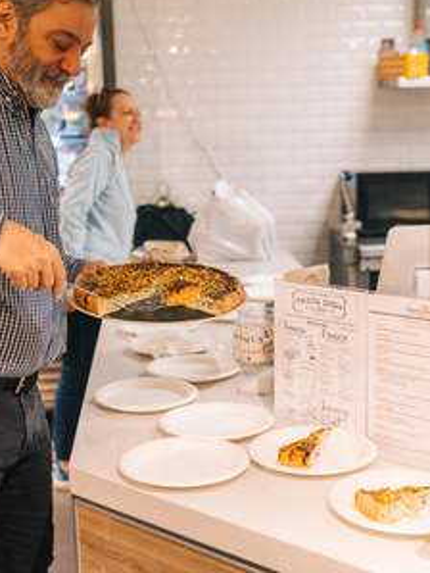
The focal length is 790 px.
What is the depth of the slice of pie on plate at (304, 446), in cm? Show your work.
Opposite edges: (277, 456), (331, 430)
Actual span: about 11.4 cm
Apparent span = sqrt((331 - 277)^2 + (456 - 430)^2) = 60 px
Depth = focal length * actual span / apparent span = 790 * 11.4 / 60 = 150.1 cm
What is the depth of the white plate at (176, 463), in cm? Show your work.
Opposite edges: (118, 463), (250, 463)
Actual span: about 25.7 cm
Apparent span = 250 - 118 = 132 px
Depth = focal length * actual span / apparent span = 790 * 25.7 / 132 = 153.8 cm
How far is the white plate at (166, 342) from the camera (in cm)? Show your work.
Opposite edges: (128, 348), (212, 338)
Actual span: about 25.5 cm
Apparent span = sqrt((212 - 128)^2 + (348 - 338)^2) = 85 px
Depth = focal length * actual span / apparent span = 790 * 25.5 / 85 = 237.0 cm
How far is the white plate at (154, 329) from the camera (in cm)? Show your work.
Opposite edges: (118, 329), (198, 328)
Actual span: about 26.1 cm
Apparent span = sqrt((198 - 118)^2 + (329 - 328)^2) = 80 px
Depth = focal length * actual span / apparent span = 790 * 26.1 / 80 = 257.7 cm
